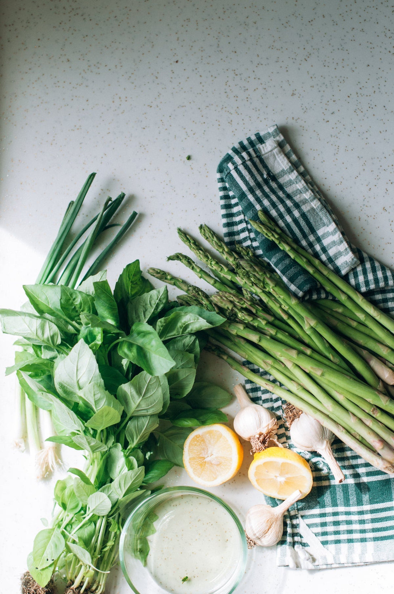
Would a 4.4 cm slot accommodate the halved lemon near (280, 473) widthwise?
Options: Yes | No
No
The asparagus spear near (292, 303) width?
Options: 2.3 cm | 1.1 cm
1.1 cm
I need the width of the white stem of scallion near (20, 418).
1.0 cm.
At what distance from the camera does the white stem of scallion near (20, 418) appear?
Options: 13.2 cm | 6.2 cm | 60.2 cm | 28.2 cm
60.2 cm
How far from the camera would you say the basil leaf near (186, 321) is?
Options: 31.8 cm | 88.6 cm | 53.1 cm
53.1 cm
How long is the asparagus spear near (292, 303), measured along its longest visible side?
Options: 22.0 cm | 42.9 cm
22.0 cm
